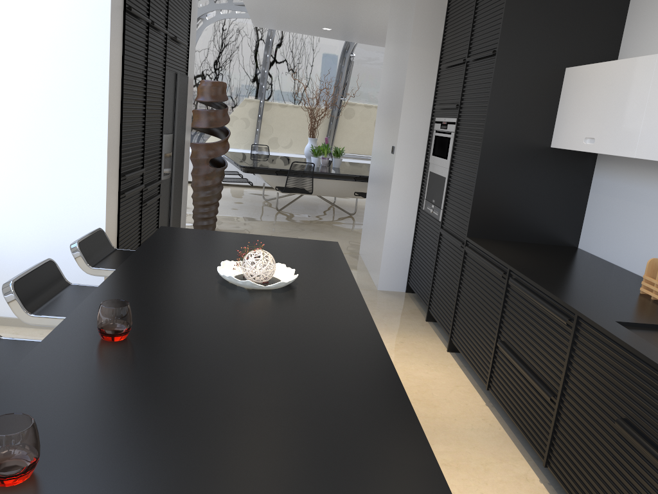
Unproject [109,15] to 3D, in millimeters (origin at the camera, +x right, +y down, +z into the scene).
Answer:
(-1292, -1363, 3354)

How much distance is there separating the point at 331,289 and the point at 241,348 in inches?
29.2

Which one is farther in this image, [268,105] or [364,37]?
[268,105]

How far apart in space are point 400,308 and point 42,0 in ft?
11.3

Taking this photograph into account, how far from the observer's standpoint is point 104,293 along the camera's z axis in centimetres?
202

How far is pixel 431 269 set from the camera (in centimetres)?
472

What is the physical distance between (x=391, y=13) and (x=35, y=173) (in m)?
4.21

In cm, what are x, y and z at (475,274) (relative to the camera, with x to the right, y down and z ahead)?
(96, 18, 373)

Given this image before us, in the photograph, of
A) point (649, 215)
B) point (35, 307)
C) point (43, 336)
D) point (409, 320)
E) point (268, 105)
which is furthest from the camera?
point (268, 105)

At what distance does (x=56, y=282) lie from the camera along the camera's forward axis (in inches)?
92.3

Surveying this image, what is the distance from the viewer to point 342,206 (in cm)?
1052

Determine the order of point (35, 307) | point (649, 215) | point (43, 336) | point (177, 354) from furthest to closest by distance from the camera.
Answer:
point (43, 336)
point (649, 215)
point (35, 307)
point (177, 354)

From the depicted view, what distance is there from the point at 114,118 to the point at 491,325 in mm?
2667

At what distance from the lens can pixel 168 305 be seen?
6.48 ft

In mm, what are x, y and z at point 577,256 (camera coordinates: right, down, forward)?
(1605, 64, 3672)

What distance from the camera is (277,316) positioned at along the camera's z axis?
1995 millimetres

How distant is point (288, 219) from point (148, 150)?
13.6ft

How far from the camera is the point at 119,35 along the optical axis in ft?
11.7

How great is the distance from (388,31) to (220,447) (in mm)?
5849

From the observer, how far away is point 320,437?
1.27 m

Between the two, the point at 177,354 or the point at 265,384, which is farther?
the point at 177,354

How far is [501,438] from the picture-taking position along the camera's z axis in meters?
3.03
